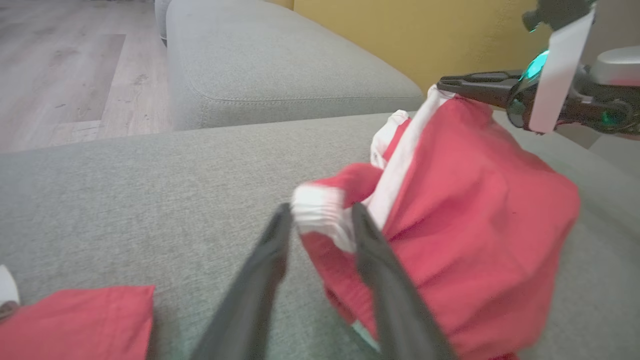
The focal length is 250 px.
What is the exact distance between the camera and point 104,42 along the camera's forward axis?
4.532ft

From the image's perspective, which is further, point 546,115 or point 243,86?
point 243,86

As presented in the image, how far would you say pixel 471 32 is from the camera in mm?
534

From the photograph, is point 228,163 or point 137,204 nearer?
point 137,204

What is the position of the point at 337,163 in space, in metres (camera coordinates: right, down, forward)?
(0.016, -0.026, 0.222)

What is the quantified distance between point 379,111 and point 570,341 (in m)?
0.471

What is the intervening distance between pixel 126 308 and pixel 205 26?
72.6 centimetres

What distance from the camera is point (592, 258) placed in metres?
0.186

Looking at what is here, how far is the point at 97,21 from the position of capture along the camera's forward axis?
5.471ft

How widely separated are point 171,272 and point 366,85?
503 mm

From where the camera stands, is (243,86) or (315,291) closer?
(315,291)

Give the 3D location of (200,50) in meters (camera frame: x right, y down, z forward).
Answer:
(-0.245, -0.288, 0.489)

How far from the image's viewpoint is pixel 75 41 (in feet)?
4.379

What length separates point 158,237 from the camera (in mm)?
138

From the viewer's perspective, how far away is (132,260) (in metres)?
0.126

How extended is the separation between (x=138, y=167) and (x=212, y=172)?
57 mm

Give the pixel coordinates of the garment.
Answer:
(475, 225)

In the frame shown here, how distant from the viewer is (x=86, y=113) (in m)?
0.843
